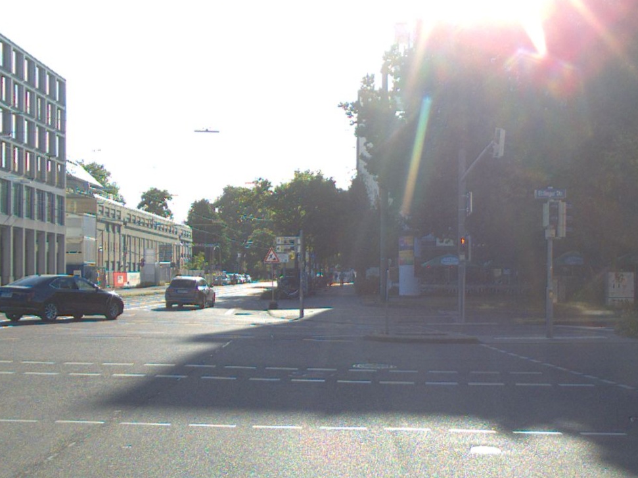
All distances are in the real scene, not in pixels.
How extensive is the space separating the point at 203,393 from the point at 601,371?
7343 mm

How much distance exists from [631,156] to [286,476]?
116ft

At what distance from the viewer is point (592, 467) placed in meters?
8.96

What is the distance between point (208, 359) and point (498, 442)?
9939 mm

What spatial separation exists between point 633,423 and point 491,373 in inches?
229

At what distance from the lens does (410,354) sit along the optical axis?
828 inches

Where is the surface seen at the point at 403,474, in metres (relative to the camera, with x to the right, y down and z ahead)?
(0.69, 1.84, 8.59)

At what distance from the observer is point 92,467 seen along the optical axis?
28.6 ft

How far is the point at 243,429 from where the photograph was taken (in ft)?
36.6

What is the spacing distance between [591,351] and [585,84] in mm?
23195

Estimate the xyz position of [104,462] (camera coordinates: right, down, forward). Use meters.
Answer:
(-1.81, 1.81, 9.03)

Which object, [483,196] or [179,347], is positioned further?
[483,196]

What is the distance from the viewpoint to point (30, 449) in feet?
31.6

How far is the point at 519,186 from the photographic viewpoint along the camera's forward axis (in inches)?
1865

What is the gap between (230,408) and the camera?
42.0 ft

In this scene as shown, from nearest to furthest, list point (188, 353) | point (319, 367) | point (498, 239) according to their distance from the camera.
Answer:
point (319, 367)
point (188, 353)
point (498, 239)

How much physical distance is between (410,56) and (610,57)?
12.5 meters

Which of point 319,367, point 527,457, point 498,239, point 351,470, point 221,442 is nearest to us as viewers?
point 351,470

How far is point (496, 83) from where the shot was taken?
5054 centimetres

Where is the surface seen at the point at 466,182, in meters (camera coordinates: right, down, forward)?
(6.21, -2.25, 44.47)

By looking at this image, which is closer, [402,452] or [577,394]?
[402,452]

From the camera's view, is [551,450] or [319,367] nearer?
[551,450]

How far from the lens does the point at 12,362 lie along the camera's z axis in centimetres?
1824
